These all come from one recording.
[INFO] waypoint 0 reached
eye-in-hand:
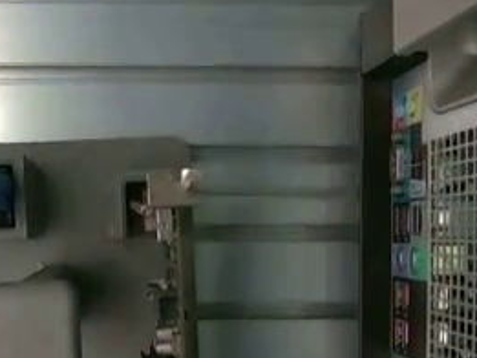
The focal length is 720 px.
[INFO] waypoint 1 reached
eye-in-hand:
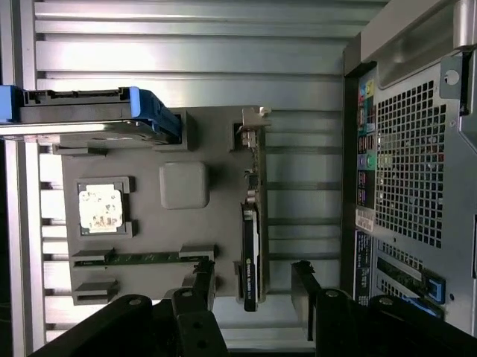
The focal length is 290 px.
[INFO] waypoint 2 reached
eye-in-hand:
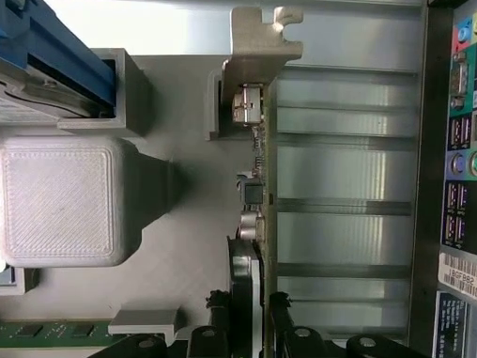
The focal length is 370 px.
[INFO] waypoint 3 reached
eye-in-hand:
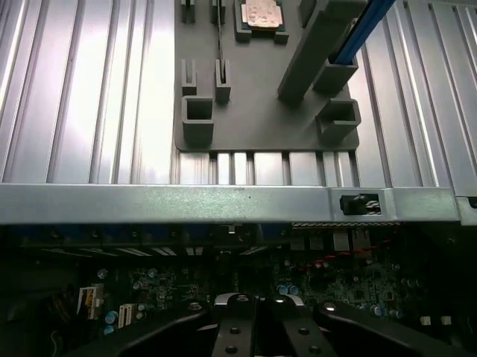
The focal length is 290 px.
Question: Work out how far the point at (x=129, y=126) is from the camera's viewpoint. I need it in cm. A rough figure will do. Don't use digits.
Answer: Thirty-two centimetres.

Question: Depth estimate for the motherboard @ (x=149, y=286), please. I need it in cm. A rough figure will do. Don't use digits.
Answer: Twenty-five centimetres.

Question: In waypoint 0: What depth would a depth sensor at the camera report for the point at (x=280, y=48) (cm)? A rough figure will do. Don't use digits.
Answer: Thirty-eight centimetres.

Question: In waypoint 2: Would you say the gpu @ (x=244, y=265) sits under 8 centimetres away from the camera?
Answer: No.

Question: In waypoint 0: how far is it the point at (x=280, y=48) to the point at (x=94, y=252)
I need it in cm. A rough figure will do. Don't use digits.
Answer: Fourteen centimetres.

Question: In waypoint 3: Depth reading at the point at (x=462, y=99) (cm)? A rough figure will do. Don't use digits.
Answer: Thirty-eight centimetres.

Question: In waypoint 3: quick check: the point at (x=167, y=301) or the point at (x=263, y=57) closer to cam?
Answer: The point at (x=167, y=301).

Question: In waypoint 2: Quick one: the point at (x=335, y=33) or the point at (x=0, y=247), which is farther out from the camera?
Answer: The point at (x=335, y=33).

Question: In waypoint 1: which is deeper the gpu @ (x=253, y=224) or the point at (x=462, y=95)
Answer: The gpu @ (x=253, y=224).

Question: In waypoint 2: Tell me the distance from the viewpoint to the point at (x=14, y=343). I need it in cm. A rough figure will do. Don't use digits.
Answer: Nineteen centimetres.

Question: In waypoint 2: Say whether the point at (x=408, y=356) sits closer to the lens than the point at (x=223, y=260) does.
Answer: Yes.

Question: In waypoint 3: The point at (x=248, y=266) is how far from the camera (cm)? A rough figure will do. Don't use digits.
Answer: Twenty-seven centimetres.

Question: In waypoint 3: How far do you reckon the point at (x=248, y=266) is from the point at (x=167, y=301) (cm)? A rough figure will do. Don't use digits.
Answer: Eight centimetres.

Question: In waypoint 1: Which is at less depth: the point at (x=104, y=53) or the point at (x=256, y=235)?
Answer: The point at (x=256, y=235).

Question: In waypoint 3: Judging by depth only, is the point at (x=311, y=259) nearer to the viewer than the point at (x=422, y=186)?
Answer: Yes.

